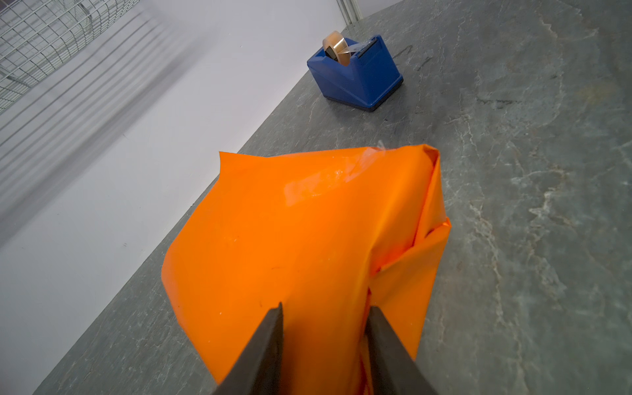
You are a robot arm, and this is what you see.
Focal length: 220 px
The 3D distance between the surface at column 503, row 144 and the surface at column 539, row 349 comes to 133 mm.
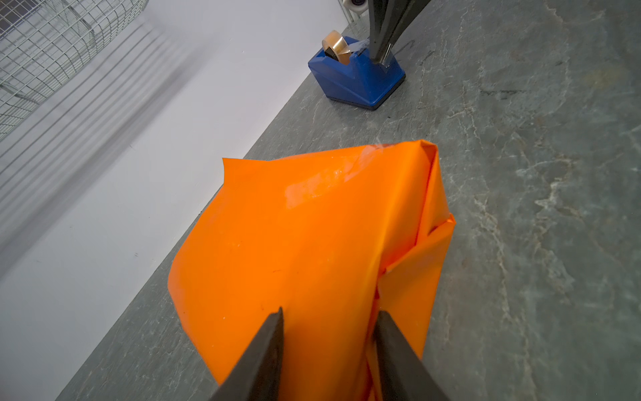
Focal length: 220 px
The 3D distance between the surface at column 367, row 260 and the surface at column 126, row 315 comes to 527 mm.
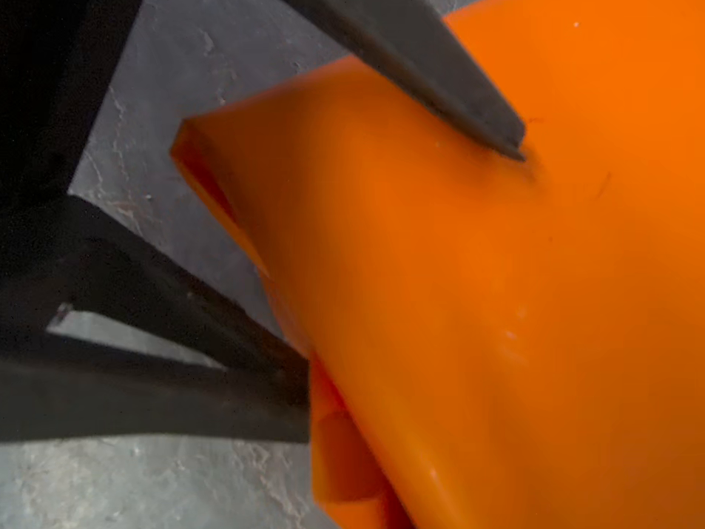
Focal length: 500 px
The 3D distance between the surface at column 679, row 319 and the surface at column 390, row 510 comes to 59 mm.
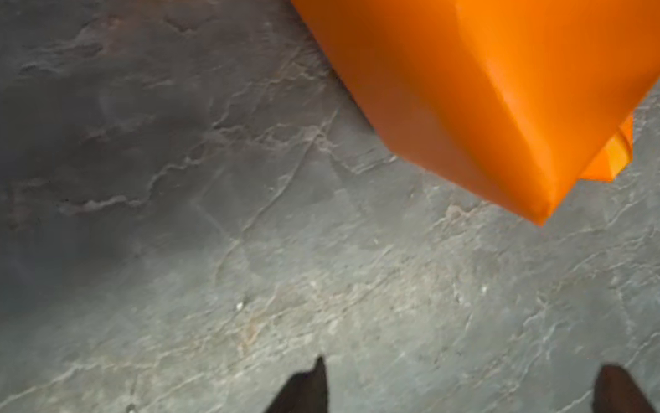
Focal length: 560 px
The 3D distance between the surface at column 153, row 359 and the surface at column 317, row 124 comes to 70 mm.
